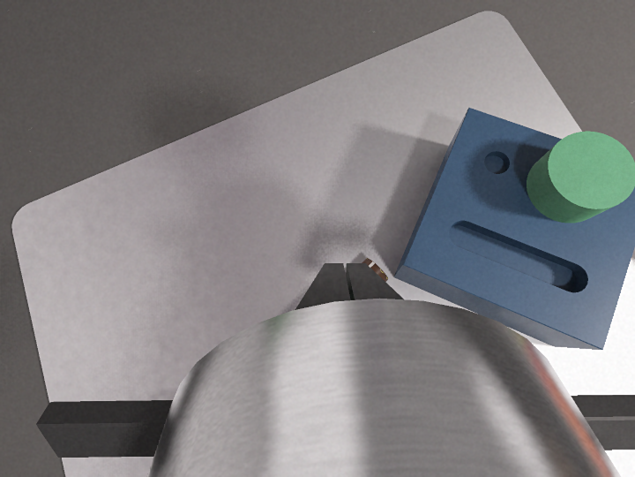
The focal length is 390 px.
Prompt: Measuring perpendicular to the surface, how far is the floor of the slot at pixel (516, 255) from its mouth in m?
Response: 0.01 m

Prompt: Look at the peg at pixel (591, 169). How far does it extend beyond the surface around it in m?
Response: 0.03 m

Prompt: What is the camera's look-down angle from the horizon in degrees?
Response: 76 deg

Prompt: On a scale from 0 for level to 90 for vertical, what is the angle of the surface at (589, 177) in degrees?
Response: 0 deg

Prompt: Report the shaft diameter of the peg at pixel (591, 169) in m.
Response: 0.04 m

